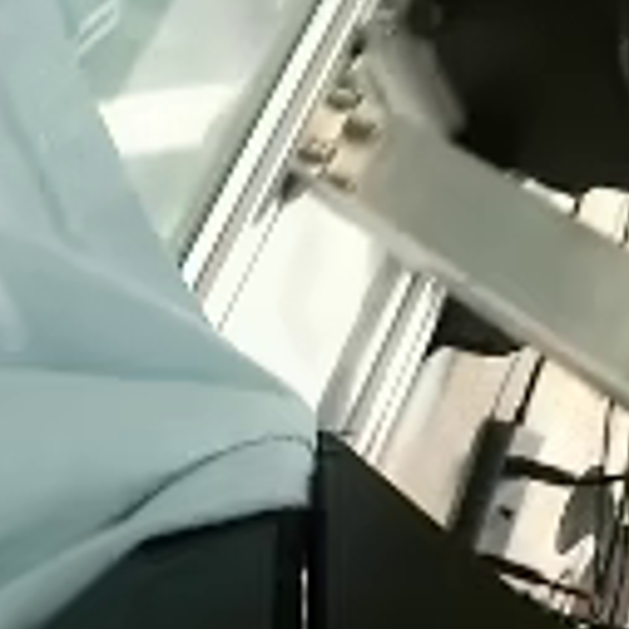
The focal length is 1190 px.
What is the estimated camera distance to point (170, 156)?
1.105ft

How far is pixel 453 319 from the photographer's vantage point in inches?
20.43

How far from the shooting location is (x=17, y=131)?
0.280 meters

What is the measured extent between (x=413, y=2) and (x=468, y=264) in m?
0.127

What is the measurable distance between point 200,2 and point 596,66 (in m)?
0.155

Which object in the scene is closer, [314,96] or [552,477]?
[314,96]

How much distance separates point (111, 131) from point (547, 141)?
20.5 cm

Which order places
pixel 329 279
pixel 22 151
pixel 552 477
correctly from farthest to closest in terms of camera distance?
pixel 552 477
pixel 329 279
pixel 22 151

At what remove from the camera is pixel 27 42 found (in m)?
0.278

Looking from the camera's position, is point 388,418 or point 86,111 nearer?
point 86,111

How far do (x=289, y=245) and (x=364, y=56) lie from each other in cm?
7.2

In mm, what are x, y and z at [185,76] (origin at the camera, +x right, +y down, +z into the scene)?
(-36, -67, 333)

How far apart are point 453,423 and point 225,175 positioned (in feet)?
0.767

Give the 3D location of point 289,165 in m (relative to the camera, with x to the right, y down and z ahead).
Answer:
(-0.008, -0.047, 0.376)

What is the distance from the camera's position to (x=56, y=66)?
28.7 centimetres

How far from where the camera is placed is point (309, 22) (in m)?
0.379

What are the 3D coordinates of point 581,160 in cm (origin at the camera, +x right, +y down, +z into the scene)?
(10.3, -5.9, 45.6)

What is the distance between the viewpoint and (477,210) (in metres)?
0.357

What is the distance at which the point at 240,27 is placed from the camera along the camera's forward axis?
1.147ft

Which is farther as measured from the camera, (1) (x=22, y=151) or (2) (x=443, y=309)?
(2) (x=443, y=309)

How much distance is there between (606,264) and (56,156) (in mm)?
153

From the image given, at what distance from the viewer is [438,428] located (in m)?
0.541

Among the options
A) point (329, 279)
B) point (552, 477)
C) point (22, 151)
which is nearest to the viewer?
point (22, 151)
